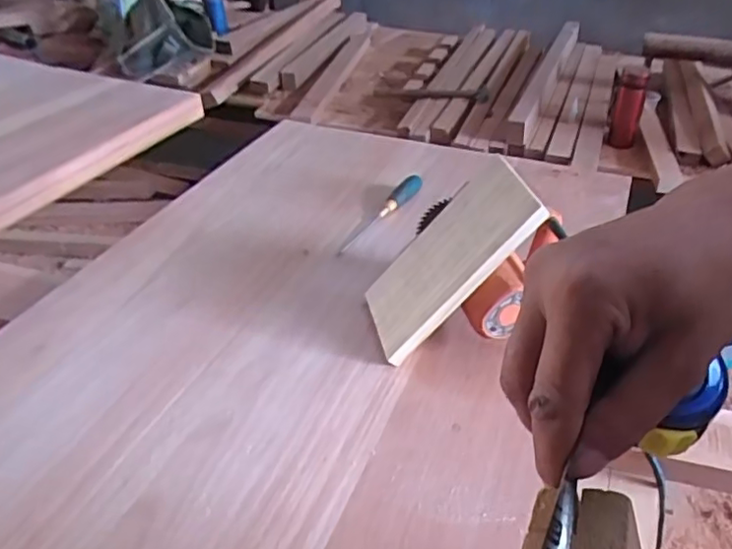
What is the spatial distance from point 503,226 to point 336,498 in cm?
37.4

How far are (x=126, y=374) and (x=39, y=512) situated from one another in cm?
18.5

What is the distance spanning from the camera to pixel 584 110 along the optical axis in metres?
2.614

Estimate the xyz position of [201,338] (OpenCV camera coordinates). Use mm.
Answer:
(-212, 87, 866)

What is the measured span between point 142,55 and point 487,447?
210.0cm

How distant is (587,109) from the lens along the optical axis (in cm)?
263.5

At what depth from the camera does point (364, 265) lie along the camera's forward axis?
1016mm

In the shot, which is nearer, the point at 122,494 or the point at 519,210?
the point at 122,494

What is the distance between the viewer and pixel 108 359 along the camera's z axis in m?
0.825

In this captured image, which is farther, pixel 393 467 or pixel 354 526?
pixel 393 467

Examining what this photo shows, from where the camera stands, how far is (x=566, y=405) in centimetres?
22.9

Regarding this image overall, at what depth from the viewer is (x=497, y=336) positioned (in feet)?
2.596

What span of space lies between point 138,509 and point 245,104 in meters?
1.950

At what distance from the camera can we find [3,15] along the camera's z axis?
248.2cm

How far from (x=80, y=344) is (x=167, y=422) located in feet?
0.635

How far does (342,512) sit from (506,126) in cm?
181.7

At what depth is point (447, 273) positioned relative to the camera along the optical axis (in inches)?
31.26

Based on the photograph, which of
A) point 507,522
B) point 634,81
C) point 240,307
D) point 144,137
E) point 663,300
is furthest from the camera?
point 634,81

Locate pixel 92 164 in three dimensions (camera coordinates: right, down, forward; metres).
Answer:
(-0.508, -0.202, 1.309)

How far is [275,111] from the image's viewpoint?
2436 mm

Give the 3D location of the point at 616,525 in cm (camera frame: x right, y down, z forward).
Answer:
(9.3, 9.3, 21.7)

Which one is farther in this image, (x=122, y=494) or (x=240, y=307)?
(x=240, y=307)

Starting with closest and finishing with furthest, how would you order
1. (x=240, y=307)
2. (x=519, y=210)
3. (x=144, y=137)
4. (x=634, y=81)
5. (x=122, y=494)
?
(x=122, y=494) < (x=519, y=210) < (x=240, y=307) < (x=144, y=137) < (x=634, y=81)
